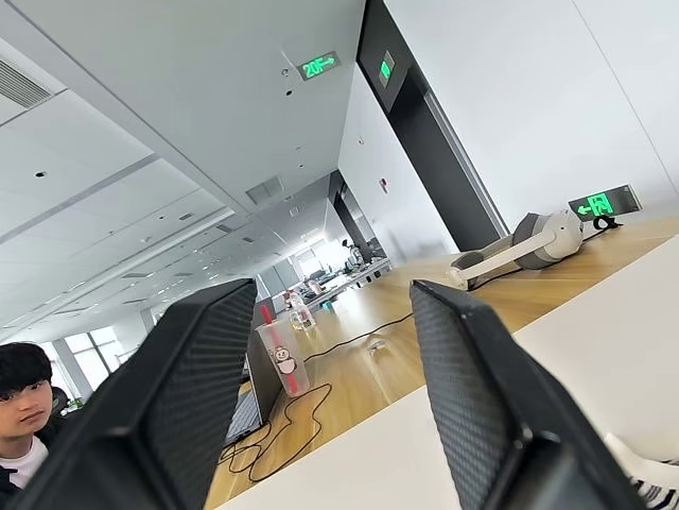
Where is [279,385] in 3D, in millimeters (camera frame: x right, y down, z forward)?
(-144, 268, 759)

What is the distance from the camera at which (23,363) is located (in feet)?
2.543

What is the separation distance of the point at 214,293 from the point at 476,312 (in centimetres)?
6.4

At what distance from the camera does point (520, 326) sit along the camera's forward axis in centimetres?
49.8

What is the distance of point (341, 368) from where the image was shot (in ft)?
2.515

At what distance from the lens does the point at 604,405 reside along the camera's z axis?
277 mm

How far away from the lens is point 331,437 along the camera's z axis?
1.591ft

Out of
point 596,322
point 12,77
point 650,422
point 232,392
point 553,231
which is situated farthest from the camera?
point 12,77

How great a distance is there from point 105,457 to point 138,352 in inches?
0.77

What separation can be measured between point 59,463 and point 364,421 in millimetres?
466

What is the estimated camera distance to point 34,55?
1536mm

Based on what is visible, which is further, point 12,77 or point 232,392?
point 12,77

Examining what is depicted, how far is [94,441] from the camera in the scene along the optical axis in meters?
0.048

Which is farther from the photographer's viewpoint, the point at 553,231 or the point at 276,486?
the point at 553,231

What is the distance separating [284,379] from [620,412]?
60.3 centimetres

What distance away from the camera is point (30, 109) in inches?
73.70

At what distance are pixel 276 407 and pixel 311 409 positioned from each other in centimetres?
14.6

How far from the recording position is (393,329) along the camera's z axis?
0.838 m

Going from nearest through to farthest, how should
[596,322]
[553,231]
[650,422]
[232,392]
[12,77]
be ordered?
[232,392]
[650,422]
[596,322]
[553,231]
[12,77]

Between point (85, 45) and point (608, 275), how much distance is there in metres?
2.395

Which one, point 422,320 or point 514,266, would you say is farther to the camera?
point 514,266

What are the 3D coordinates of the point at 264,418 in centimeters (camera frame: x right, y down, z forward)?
(-15.7, 30.2, 66.5)

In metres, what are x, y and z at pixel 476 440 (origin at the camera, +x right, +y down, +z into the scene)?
(0.026, 0.032, 0.062)
